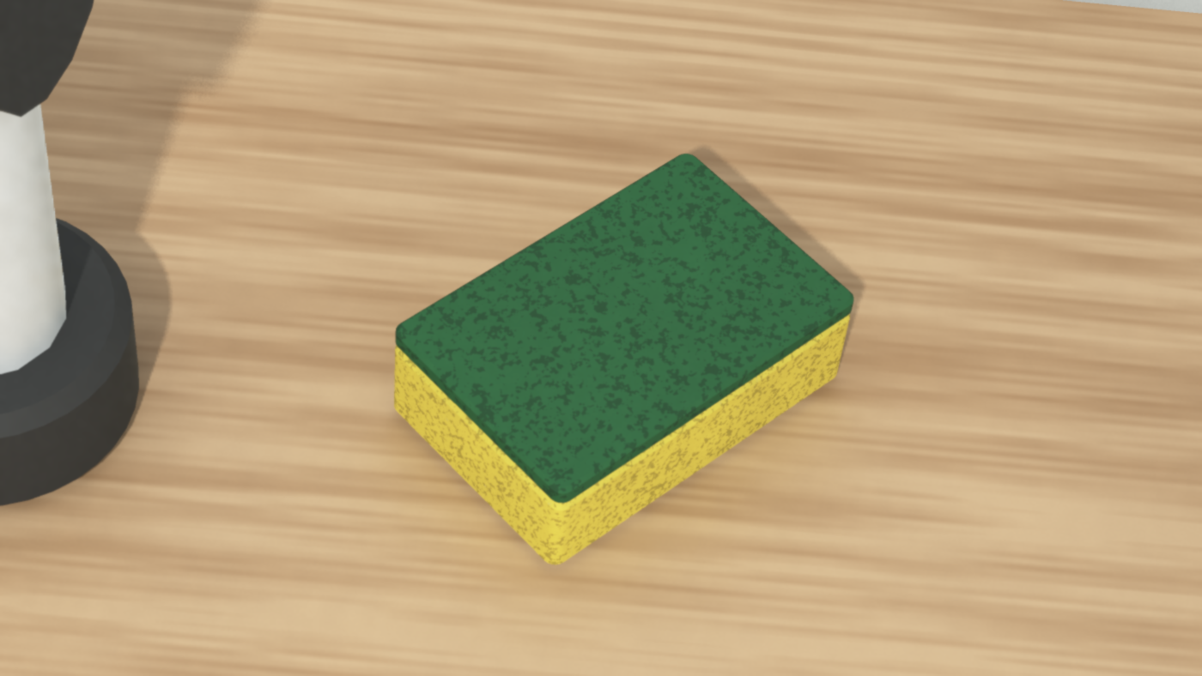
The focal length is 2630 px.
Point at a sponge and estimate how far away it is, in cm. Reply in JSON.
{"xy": [619, 355], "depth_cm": 65.1}
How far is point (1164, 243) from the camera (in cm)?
73.3
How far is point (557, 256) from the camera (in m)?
0.670
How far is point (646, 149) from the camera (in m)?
0.741
